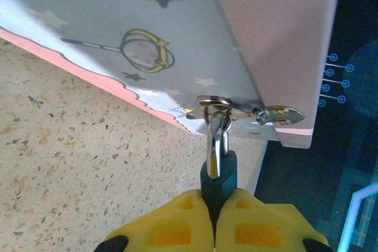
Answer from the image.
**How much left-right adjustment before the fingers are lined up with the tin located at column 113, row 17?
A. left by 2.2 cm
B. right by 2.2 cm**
A

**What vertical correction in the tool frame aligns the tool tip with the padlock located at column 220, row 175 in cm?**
Up by 1.6 cm

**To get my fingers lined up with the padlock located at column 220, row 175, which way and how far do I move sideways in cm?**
Right by 0.2 cm

